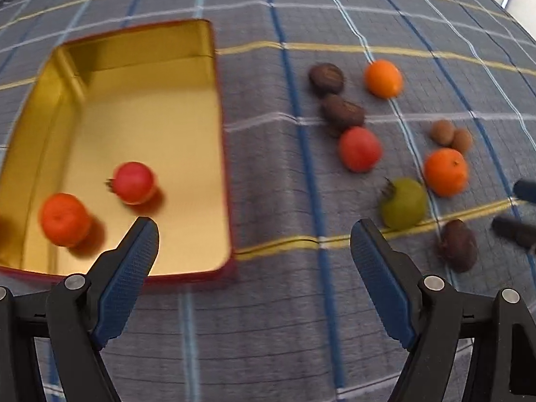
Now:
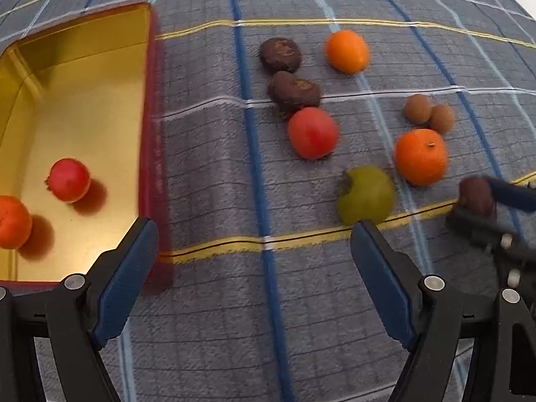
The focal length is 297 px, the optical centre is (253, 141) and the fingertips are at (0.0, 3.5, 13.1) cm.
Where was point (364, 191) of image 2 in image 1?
[403, 200]
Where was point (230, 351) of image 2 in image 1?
[297, 335]
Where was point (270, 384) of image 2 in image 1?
[328, 364]
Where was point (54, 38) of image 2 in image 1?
[108, 44]
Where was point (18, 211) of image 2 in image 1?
[78, 209]
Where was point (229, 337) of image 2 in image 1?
[296, 323]
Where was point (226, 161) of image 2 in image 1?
[287, 170]
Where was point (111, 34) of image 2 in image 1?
[166, 45]
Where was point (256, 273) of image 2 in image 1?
[315, 268]
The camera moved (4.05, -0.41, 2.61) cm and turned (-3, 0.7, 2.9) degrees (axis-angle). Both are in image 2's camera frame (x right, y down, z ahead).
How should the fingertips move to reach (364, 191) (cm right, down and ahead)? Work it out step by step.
Match in image 1: (403, 200)
Lens distortion: too large to triangulate
Depth by eye ≈ 15.7 cm
Right of the camera ≈ 6.2 cm
Down from the camera ≈ 2.8 cm
Offset = (right, down, depth) - fingertips = (6.2, 2.8, 15.7) - (0.0, 3.5, 13.1) = (6.2, -0.7, 2.6) cm
Between the fingers? no
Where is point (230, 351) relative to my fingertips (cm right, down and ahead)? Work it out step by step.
Match in image 1: (297, 335)
Lens distortion: too large to triangulate
Depth by eye ≈ 12.5 cm
Right of the camera ≈ -1.2 cm
Down from the camera ≈ 10.9 cm
Offset = (right, down, depth) - fingertips = (-1.2, 10.9, 12.5) - (0.0, 3.5, 13.1) = (-1.2, 7.4, -0.6) cm
Between the fingers? no
